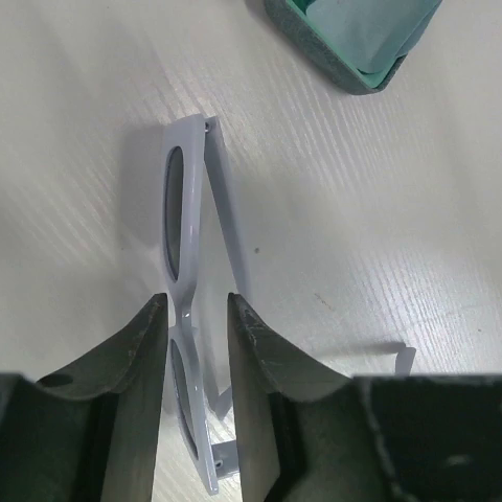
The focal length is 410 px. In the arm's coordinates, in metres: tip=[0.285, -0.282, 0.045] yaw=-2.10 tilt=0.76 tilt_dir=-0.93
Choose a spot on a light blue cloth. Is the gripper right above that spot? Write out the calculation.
Light blue cloth: pixel (371, 31)
Going straight down, the gripper lands at: (169, 278)
Gap right in the picture ≈ 0.096 m
Gap up in the picture ≈ 0.109 m
Picture right, in the arm's axes = (cos(yaw), sin(yaw)) = (cos(-2.10), sin(-2.10)) = (-0.505, -0.863)
Picture up, in the arm's axes = (-sin(yaw), cos(yaw)) = (0.863, -0.505)
Move = gap right × picture right + gap up × picture up = 0.096 × (-0.505, -0.863) + 0.109 × (0.863, -0.505) = (0.046, -0.138) m
Target = tip + move = (0.285, -0.282) + (0.046, -0.138) = (0.331, -0.420) m
Distance to move = √(0.046² + (-0.138)²) = 0.145 m
Lined up (within 0.02 m)? 0.145 ≥ 0.02, so no
